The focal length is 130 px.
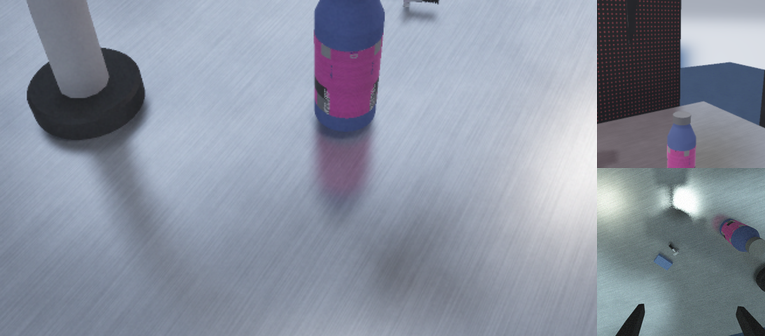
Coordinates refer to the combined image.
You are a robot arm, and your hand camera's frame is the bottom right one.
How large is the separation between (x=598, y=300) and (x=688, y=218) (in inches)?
15.00

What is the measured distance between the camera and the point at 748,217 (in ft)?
1.081

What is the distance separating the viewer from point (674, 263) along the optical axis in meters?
0.375

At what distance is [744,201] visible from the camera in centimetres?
31.4

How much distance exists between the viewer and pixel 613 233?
338 mm

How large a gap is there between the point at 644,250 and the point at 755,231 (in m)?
0.264

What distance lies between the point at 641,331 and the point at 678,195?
1.566 ft

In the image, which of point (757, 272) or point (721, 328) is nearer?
point (757, 272)

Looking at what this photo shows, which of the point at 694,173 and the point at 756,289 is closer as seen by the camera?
the point at 694,173

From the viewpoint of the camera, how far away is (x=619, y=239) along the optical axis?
0.344 m

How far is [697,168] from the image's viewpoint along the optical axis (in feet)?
0.937

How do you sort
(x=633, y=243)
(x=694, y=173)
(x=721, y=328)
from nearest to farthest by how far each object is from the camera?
(x=694, y=173)
(x=633, y=243)
(x=721, y=328)

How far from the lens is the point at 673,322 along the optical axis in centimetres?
46.9

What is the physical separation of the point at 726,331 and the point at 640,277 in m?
0.374

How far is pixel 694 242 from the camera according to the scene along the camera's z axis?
0.352 meters

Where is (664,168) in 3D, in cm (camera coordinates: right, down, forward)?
(-3.5, -17.8, 28.4)

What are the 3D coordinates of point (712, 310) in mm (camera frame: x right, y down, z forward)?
(106, 197, 449)
